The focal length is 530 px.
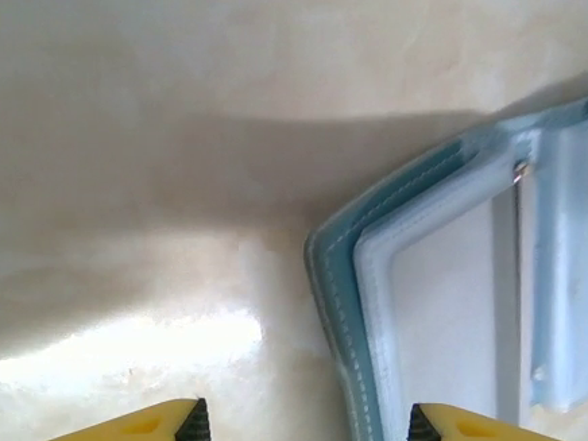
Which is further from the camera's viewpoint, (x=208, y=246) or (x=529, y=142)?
(x=529, y=142)

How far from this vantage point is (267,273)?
0.124m

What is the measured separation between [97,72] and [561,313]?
0.455 ft

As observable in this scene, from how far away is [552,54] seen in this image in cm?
14.0

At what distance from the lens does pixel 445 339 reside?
0.139m

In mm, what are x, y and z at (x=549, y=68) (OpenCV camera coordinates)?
(69, -41, 141)

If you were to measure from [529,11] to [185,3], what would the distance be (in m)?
0.087

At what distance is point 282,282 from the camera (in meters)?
0.127

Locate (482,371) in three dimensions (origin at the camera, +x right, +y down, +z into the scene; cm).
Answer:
(5.5, 4.4, 15.2)

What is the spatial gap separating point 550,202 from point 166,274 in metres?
0.102

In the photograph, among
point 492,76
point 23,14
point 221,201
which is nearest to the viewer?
point 23,14

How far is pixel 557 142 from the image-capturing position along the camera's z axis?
0.136m

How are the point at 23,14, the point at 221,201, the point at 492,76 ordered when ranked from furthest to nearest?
the point at 492,76 > the point at 221,201 > the point at 23,14

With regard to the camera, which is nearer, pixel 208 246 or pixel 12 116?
pixel 12 116

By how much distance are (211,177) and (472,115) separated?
7.0 cm

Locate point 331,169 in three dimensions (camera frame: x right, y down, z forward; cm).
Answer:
(0.9, -1.2, 12.3)

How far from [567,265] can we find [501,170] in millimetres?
43

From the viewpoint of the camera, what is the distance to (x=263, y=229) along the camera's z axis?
4.74 inches

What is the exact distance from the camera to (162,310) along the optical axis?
4.58 inches

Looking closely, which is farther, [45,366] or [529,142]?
[529,142]

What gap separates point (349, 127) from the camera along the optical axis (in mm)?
122

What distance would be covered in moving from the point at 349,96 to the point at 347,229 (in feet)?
0.109

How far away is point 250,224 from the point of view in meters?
0.119
